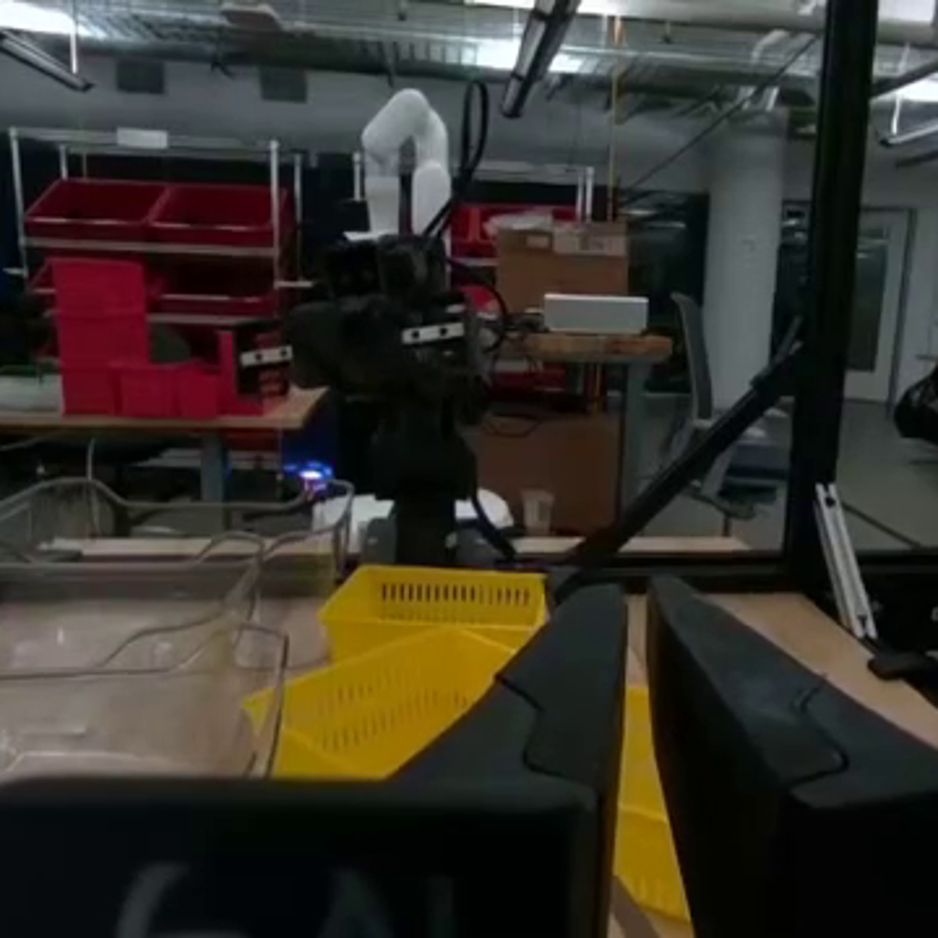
Input: How much farther forward along the gripper's pointing direction is the yellow basket near (371, 707) than the fingertips in metres?
Output: roughly 0.314 m
Input: Checking alignment with the yellow basket near (371, 707): does the arm go left or right?
Output: left
Input: In the gripper's own coordinates, how far up or down is the yellow basket near (371, 707) from its approach axis in metres?
Output: down: 0.236 m
